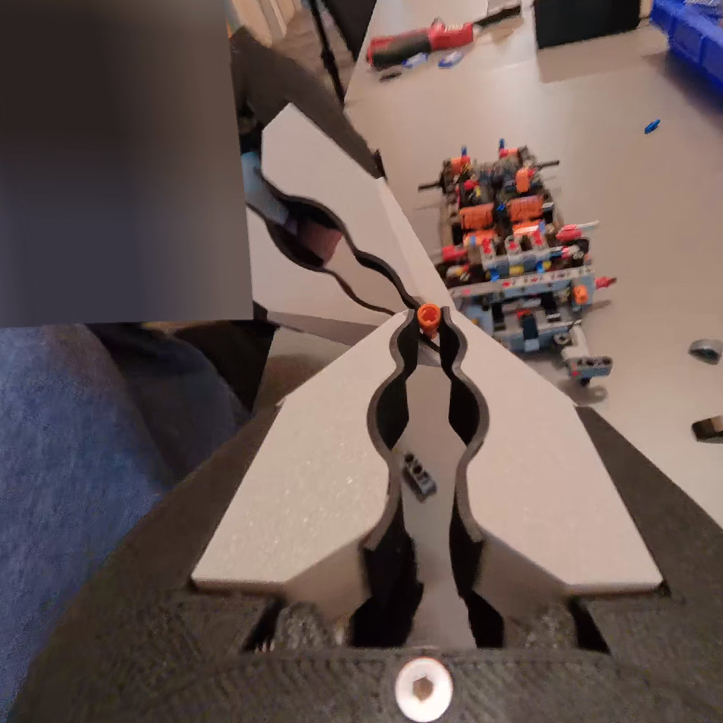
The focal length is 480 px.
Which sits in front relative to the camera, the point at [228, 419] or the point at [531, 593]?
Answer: The point at [531, 593]
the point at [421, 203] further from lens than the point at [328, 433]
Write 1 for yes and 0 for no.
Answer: 1
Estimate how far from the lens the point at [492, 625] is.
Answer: 18.5 cm
